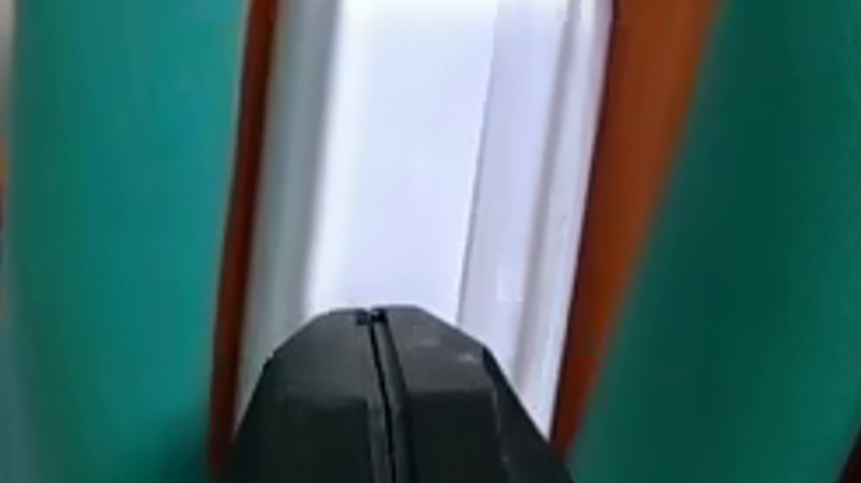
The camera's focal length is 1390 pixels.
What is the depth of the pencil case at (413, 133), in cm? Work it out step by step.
Physical size ≈ 2.8 cm
Edges: (268, 116), (591, 156)
Size in pixels = √((591 − 268)² + (156 − 116)²) = 325 px
Depth = focal length × physical size ÷ size in pixels = 1390 × 2.8 ÷ 325 = 12.0 cm
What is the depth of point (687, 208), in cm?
11.5
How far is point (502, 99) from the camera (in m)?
0.117
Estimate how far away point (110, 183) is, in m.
0.116
